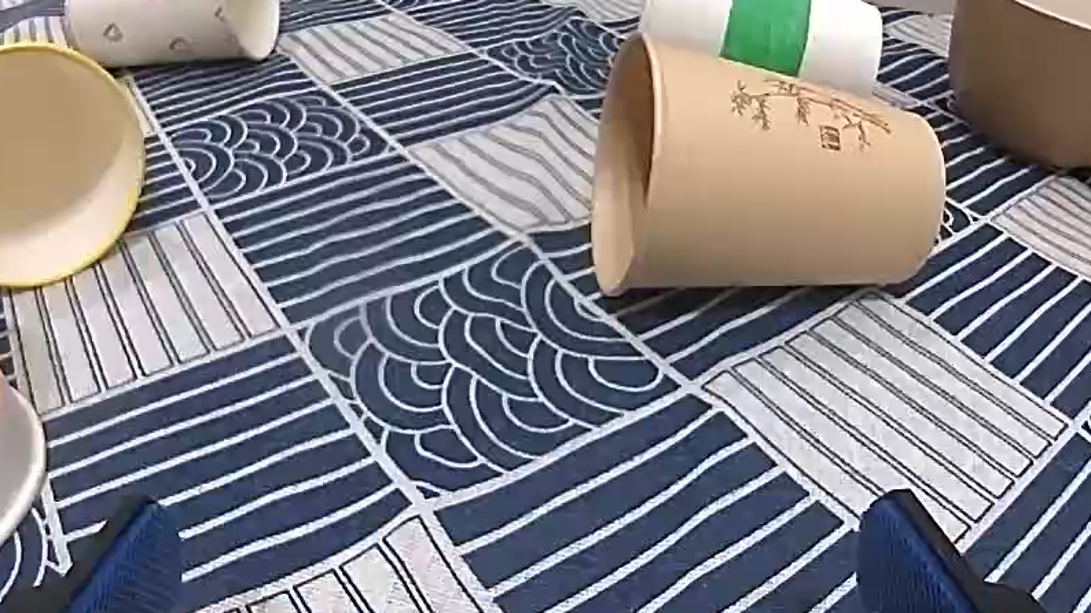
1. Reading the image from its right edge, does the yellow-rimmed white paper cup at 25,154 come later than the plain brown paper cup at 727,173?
yes
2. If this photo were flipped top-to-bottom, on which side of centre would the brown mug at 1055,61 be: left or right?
right
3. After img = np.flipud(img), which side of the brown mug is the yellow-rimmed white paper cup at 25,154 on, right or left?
left
